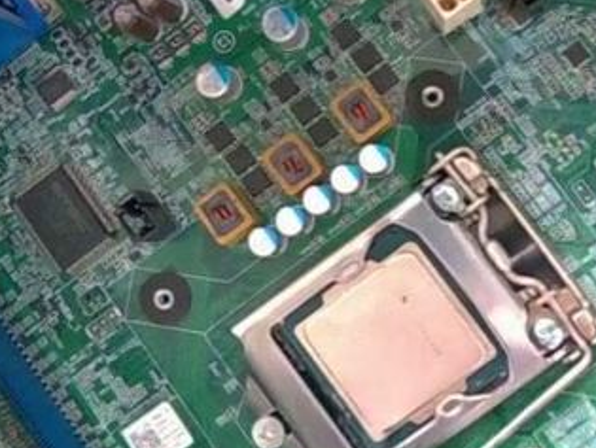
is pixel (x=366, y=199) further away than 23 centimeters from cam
Nope.
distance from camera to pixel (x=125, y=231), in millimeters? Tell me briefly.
The camera is separated from pixel (x=125, y=231) by 173 millimeters.
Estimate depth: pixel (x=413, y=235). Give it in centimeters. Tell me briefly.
In this image, the depth of pixel (x=413, y=235) is roughly 15.7 centimeters.
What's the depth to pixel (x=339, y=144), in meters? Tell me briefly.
Pixel (x=339, y=144) is at a depth of 0.164 meters.
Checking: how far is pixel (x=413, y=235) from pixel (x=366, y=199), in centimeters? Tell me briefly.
Measured in 3D, the distance from pixel (x=413, y=235) to pixel (x=366, y=199) is 1.3 centimeters.
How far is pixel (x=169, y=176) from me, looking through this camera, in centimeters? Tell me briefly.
The camera is separated from pixel (x=169, y=176) by 17.3 centimeters.
